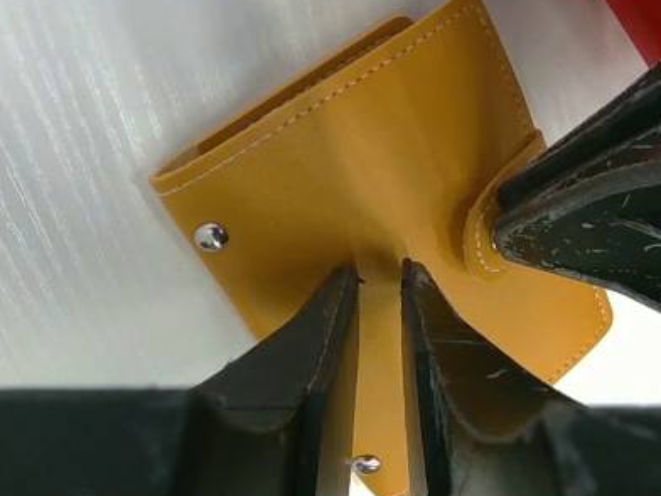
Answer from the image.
pixel (130, 132) camera range ... 13.6 centimeters
depth of pixel (24, 206) ... 13.3 centimeters
proximity winner pixel (638, 355) vs pixel (174, 309) ... pixel (174, 309)
depth at pixel (174, 280) ... 14.8 centimeters
pixel (24, 206) ↔ pixel (638, 355) distance ... 18.6 centimeters
